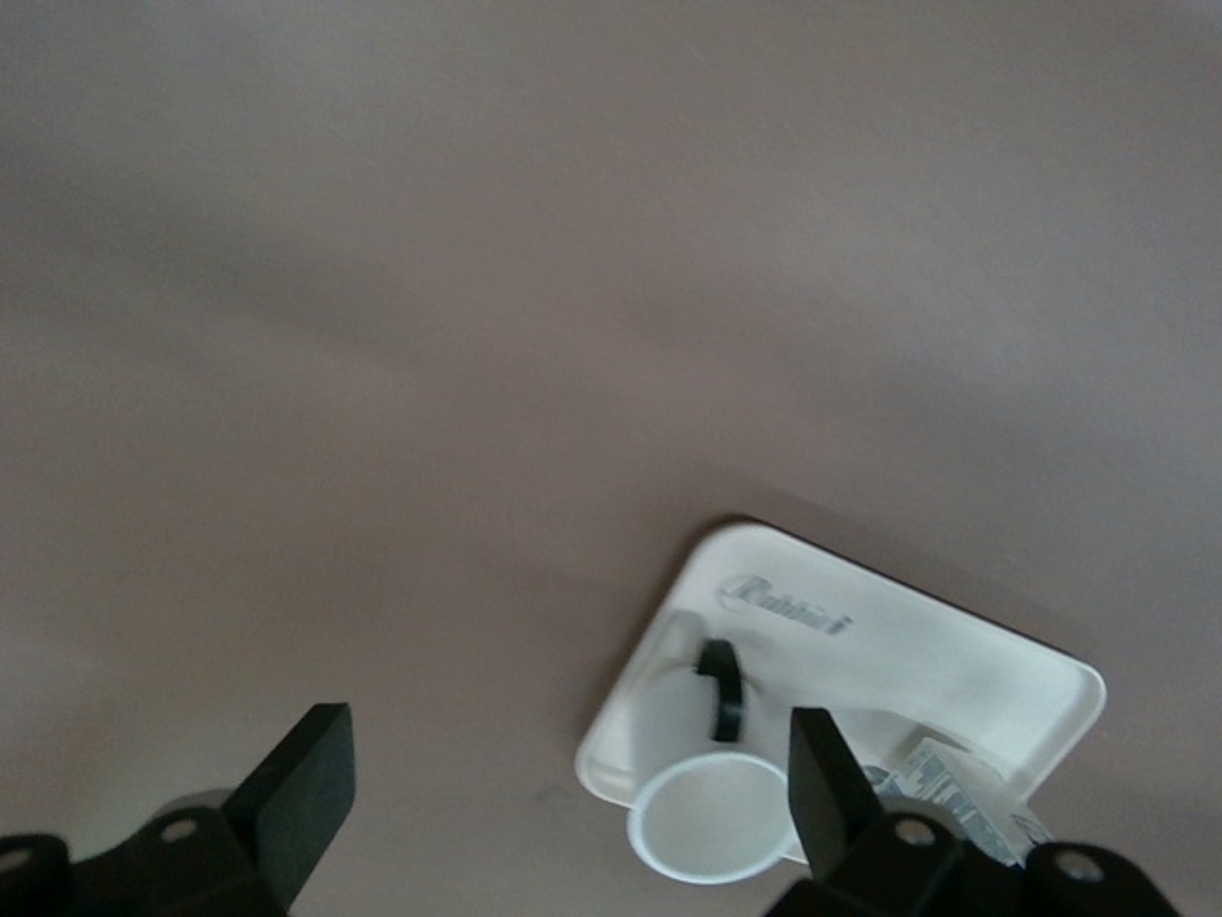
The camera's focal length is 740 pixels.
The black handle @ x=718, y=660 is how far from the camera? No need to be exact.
I'd say 41 centimetres.
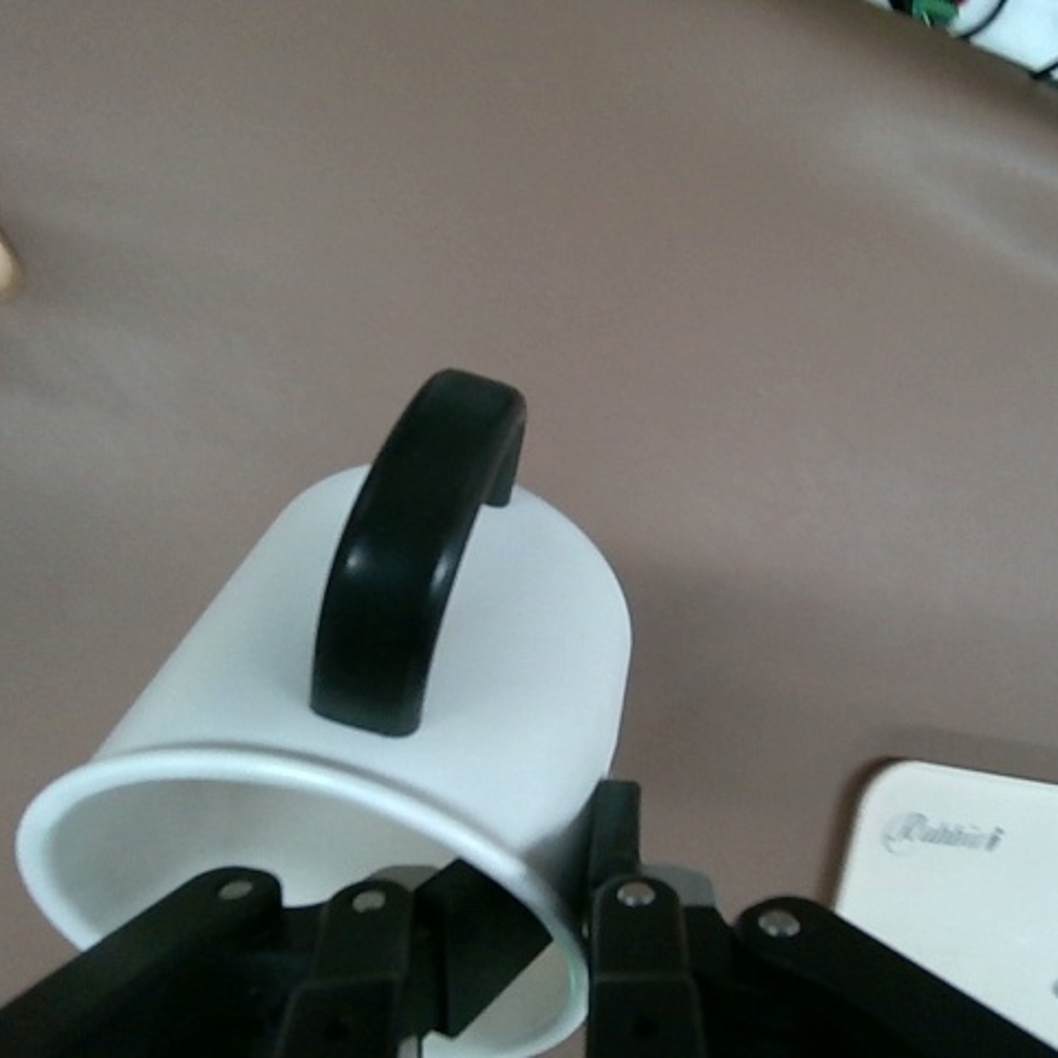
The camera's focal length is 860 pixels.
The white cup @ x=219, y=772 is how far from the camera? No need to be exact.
I'd say 11 centimetres.
